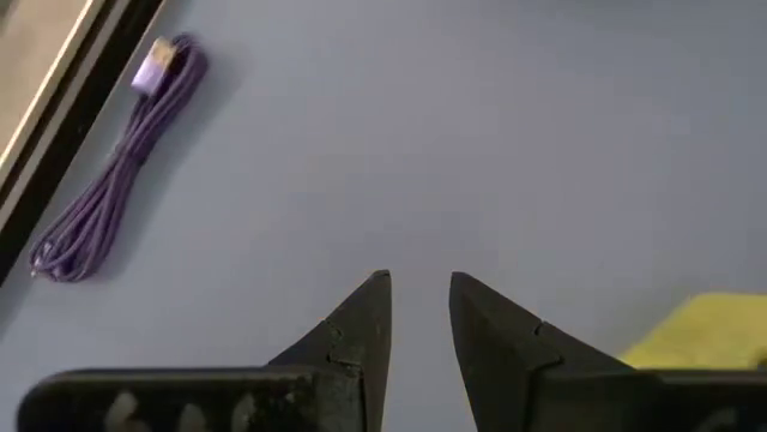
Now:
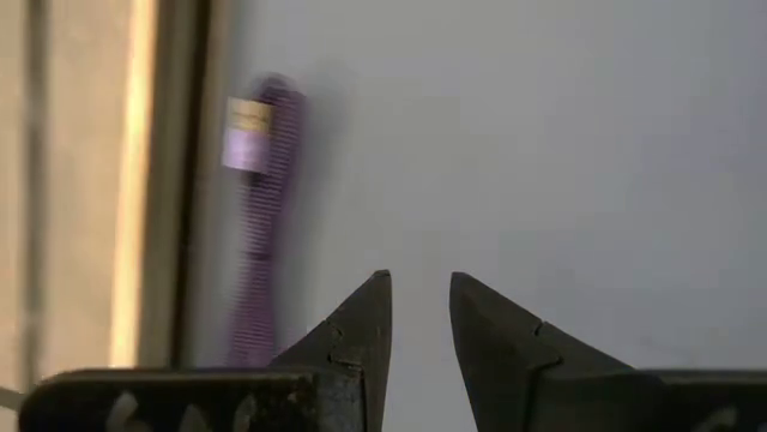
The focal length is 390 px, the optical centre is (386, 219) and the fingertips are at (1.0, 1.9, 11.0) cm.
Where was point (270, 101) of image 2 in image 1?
[176, 50]
